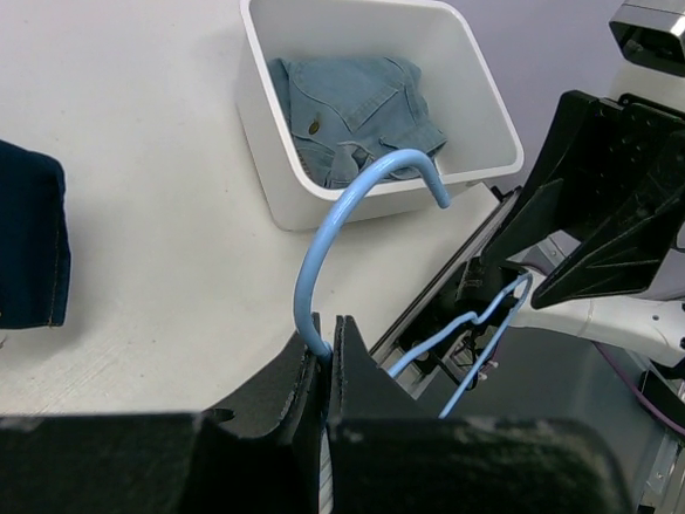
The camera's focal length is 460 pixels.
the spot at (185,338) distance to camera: 21.3 inches
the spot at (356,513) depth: 1.1 inches
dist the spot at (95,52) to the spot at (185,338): 15.8 inches
